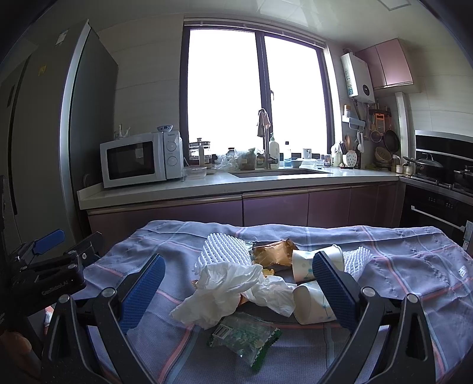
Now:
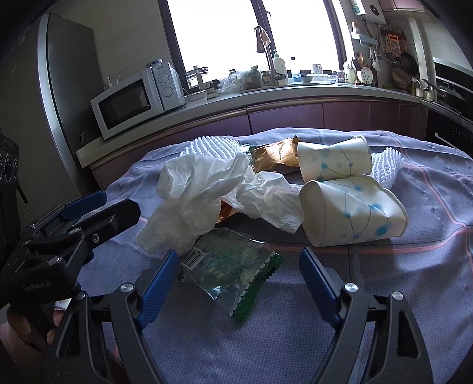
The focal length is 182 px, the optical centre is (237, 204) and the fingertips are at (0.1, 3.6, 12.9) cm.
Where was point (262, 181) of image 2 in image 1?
[267, 281]
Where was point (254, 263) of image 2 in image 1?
[265, 335]
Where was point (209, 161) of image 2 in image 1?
[235, 267]
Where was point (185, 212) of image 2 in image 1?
[219, 301]
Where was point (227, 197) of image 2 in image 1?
[245, 292]
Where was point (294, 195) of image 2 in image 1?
[288, 292]
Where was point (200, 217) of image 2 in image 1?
[226, 304]
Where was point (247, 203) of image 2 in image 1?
[259, 297]
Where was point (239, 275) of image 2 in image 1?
[256, 342]
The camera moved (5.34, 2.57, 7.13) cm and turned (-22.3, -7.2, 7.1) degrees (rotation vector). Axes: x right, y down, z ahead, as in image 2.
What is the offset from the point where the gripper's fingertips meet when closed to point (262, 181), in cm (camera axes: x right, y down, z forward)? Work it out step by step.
Same point in image 1: (267, 281)
Lens distortion: too large to triangulate
Depth by eye ≈ 15.3 cm
Right of the camera = (x - centre x) · depth / focal length = (262 - 237) · 15.3 / 182 = 2.1 cm
Down from the camera = (y - centre y) · depth / focal length = (181 - 204) · 15.3 / 182 = -1.9 cm
Offset = (right, down, depth) - fingertips = (2.1, -1.9, 15.3) - (0.1, 3.6, 12.9) = (2.0, -5.5, 2.4) cm
Between the fingers? no
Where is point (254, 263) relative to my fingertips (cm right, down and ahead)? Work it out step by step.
Same point in image 1: (265, 335)
Lens distortion: too large to triangulate
Depth by eye ≈ 12.3 cm
Right of the camera ≈ 1.2 cm
Down from the camera ≈ 4.2 cm
Offset = (right, down, depth) - fingertips = (1.2, 4.2, 12.3) - (0.1, 3.6, 12.9) = (1.1, 0.6, -0.6) cm
Between the fingers? yes
